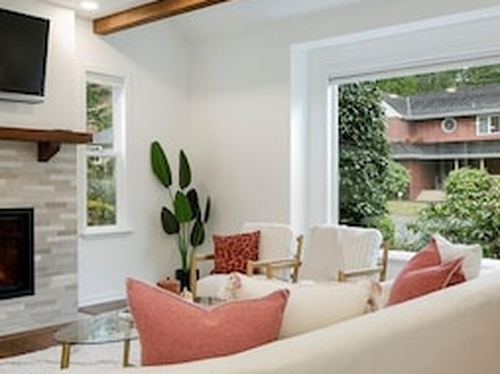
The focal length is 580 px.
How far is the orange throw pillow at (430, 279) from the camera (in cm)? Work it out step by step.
Endpoints: (388, 292), (462, 269)
Actual size ≈ 31.1 cm
Size in pixels = √((462 − 388)² + (292 − 269)²) = 77 px
Distance from the camera = focal length × actual size ÷ size in pixels = 580 × 31.1 ÷ 77 = 234.3 cm
